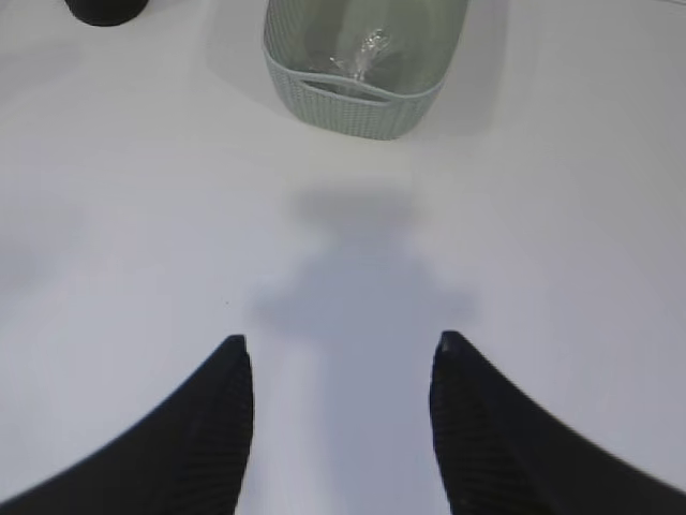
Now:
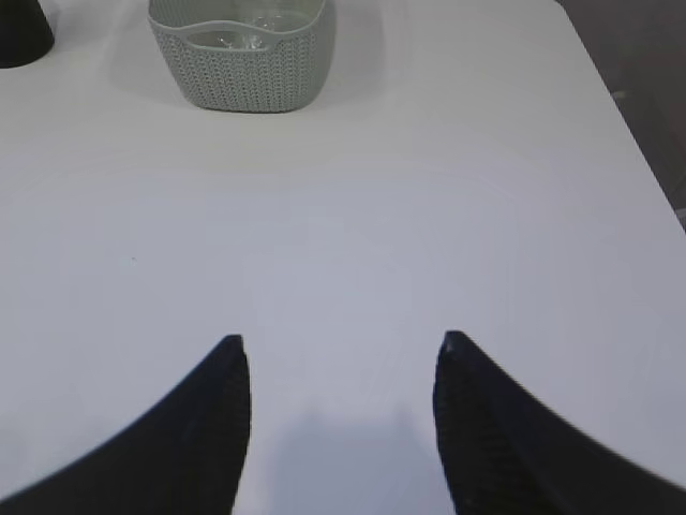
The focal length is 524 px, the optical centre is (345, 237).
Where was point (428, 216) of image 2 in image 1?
[509, 301]
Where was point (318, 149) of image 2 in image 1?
[413, 197]
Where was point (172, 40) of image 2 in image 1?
[284, 76]
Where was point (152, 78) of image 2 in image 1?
[250, 70]
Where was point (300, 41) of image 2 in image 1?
[420, 99]
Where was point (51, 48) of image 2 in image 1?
[143, 9]
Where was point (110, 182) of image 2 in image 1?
[206, 207]
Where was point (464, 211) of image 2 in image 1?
[547, 303]
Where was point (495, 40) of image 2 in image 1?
[632, 68]
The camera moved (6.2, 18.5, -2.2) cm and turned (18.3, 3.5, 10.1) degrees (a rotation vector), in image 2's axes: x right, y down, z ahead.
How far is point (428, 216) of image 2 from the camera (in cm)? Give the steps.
Same point in image 1: (509, 301)
Lens distortion: small
Corrected for the turn = (509, 301) rotated by (-18.3, -3.5, -10.1) degrees = (512, 450)
Disparity in y = 450 - 216 = 234 px
Pixels from centre = 450 - 237 = 213 px
Depth = (focal length * move down - pixels from centre * move ahead) / disparity = (524 * 18.5 - 213 * (-2.2)) / 234 = (9694 - (-468.6)) / 234 = 10162.6 / 234 = 43.4 cm
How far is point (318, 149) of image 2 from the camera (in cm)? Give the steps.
Same point in image 1: (413, 197)
Lens distortion: small
Corrected for the turn = (413, 197) rotated by (-18.3, -3.5, -10.1) degrees = (389, 357)
Disparity in y = 357 - 149 = 208 px
Pixels from centre = 357 - 237 = 120 px
Depth = (focal length * move down - pixels from centre * move ahead) / disparity = (524 * 18.5 - 120 * (-2.2)) / 208 = (9694 - (-264)) / 208 = 9958 / 208 = 47.9 cm
